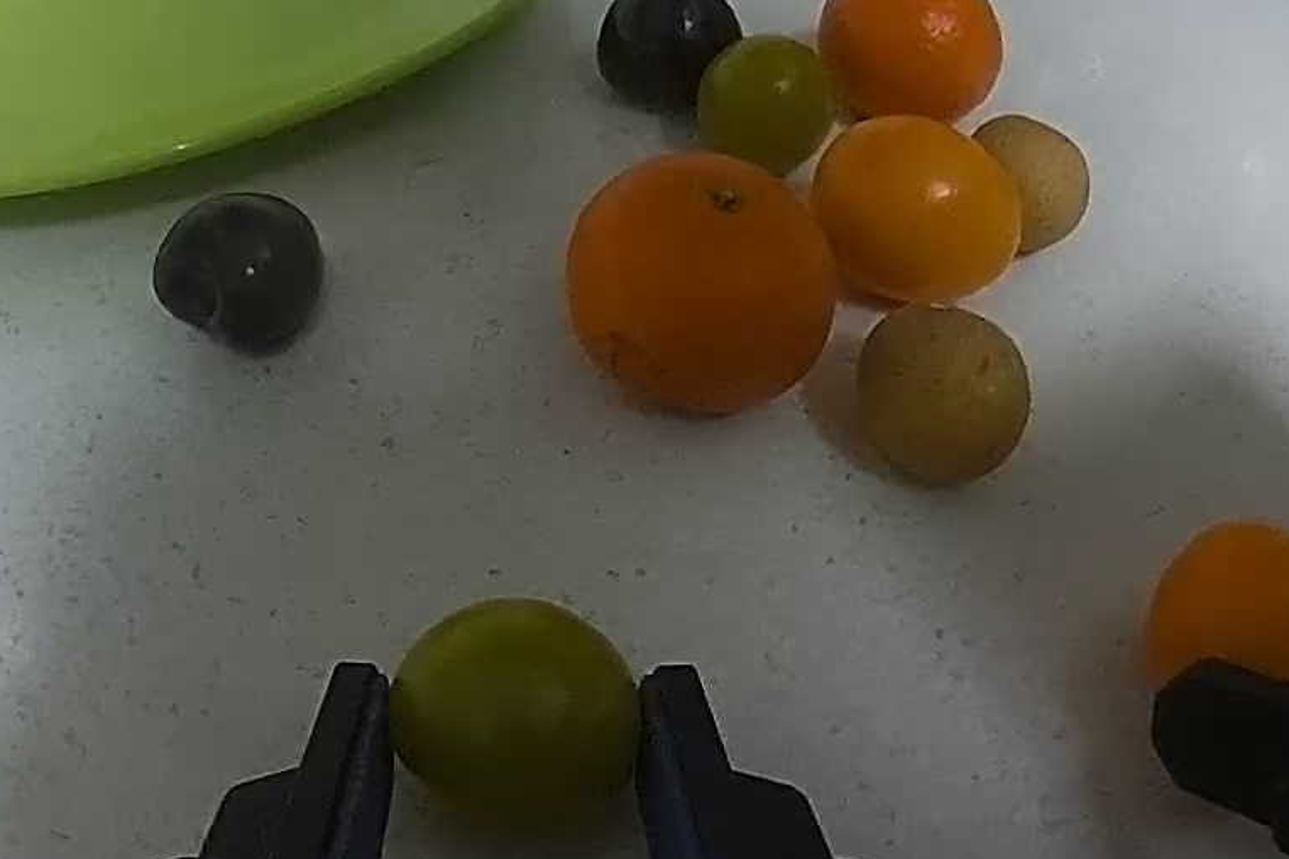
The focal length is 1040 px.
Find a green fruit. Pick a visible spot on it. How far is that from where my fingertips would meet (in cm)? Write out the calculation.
Where the fingertips would meet: pixel (510, 701), depth ~ 13.1 cm
Green fruit: pixel (510, 705), depth ~ 10.6 cm
Ahead = object depth - fingertip depth = 10.6 - 13.1 = -2.5 cm
Right of the fingertips ~ 0.0 cm
Down from the fingertips ~ -0.6 cm
Straight-line distance = sqrt(ahead**2 + right**2 + down**2) = sqrt((-2.5)**2 + 0.0**2 + (-0.6)**2) = 2.6 cm
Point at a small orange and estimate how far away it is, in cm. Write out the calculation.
Location: (697, 279)
Opposite edges: (565, 283), (836, 283)
Apparent size = 836 - 565 = 271 px
True size ~ 4.0 cm
Distance from the camera = focal length * true size / apparent size = 1040 * 4.0 / 271 = 15.4 cm
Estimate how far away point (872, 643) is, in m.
0.131
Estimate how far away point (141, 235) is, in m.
0.185
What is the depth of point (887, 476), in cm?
14.8
